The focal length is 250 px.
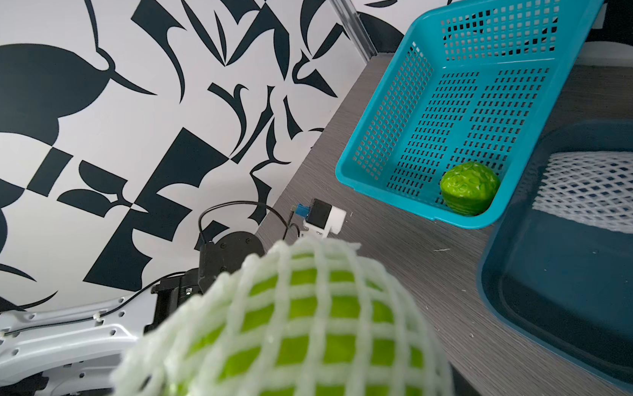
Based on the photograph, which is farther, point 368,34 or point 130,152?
point 368,34

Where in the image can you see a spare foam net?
(604,192)

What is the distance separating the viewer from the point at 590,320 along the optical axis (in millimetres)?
291

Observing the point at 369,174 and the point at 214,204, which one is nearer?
the point at 369,174

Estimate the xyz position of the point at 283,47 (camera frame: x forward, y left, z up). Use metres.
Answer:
(0.624, 0.082, 0.346)

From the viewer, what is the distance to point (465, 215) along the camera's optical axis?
385 millimetres

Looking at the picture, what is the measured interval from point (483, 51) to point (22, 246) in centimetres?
96.7

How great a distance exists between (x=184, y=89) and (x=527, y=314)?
0.688 meters

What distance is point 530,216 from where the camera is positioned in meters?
0.344

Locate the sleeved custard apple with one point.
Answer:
(290, 340)

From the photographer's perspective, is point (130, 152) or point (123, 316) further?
point (130, 152)

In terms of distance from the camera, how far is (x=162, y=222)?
0.632 meters

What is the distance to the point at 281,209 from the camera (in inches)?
28.40

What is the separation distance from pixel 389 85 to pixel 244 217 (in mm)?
512

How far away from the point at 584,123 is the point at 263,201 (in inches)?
26.38

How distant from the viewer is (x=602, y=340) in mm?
280

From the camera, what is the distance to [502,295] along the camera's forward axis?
339mm

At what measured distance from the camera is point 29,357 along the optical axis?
0.274 meters

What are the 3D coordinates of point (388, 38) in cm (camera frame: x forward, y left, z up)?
(66.5, -18.4, 38.7)
